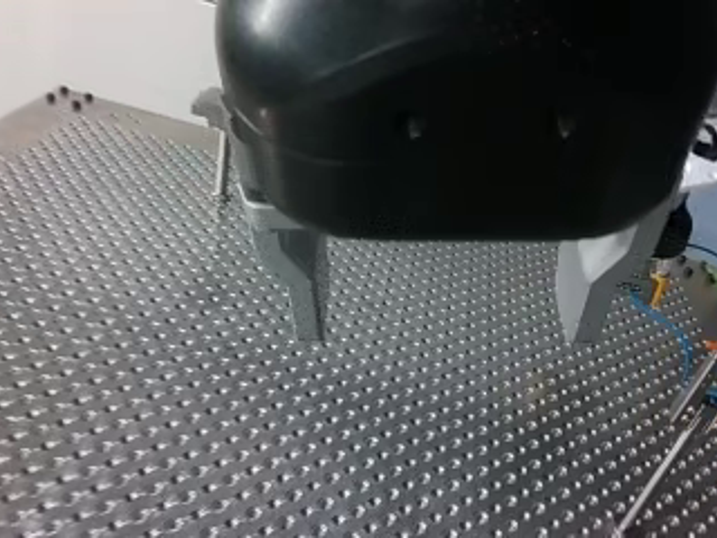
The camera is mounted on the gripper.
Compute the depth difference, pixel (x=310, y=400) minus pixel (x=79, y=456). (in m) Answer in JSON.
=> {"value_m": 0.073}
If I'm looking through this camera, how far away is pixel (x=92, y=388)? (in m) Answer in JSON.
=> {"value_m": 0.461}
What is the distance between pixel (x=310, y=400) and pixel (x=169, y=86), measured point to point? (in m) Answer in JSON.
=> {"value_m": 0.983}
